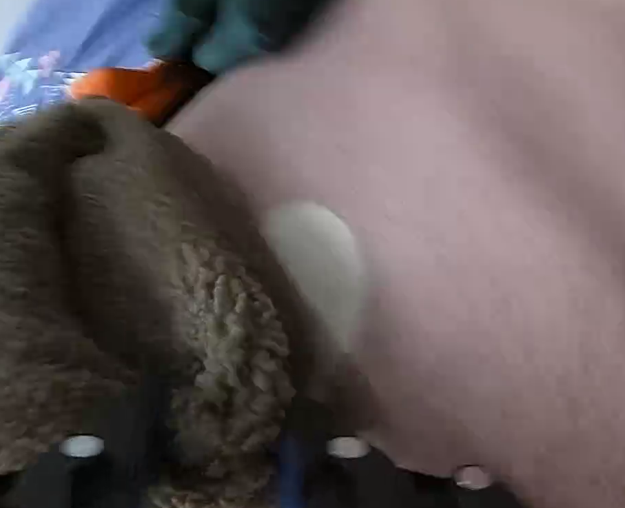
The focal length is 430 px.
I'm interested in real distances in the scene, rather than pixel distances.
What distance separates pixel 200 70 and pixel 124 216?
15.12 inches

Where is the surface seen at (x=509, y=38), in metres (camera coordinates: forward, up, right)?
(0.130, 0.077, 0.077)

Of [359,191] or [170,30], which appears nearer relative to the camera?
[359,191]

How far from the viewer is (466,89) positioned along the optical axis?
0.444 feet

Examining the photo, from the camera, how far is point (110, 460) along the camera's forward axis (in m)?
0.067

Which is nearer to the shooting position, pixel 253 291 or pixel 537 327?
pixel 537 327

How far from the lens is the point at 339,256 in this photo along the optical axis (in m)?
0.148

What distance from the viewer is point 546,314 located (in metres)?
0.093

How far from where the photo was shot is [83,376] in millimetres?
99

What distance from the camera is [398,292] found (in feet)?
0.410

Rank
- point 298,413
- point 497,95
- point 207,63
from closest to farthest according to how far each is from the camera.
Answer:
point 298,413 → point 497,95 → point 207,63

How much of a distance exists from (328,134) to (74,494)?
0.164 m

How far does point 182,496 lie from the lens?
0.095 meters

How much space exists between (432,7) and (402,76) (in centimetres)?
4.4

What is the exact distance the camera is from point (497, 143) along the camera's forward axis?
0.390ft

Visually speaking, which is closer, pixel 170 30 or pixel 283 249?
pixel 283 249

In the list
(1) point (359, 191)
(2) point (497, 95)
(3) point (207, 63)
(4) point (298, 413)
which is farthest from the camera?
(3) point (207, 63)

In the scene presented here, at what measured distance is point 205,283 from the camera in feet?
0.430

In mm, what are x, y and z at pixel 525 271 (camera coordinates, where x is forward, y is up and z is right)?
(100, -4, 55)

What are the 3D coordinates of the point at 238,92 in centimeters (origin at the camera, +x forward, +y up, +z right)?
(28.6, 11.5, -4.9)

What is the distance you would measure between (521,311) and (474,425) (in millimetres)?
30

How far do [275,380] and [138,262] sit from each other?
0.209 ft
